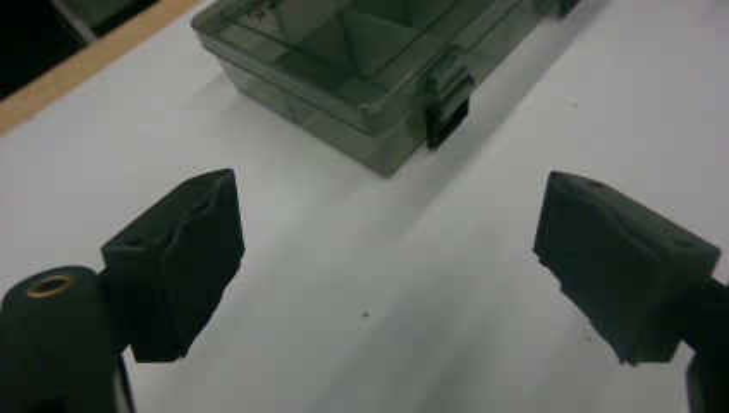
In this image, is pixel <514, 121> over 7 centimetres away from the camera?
yes
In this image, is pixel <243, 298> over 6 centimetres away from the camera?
yes
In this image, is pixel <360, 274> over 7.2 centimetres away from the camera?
yes
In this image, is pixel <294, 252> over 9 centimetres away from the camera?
yes
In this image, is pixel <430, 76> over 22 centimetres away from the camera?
no
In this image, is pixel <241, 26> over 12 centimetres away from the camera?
yes
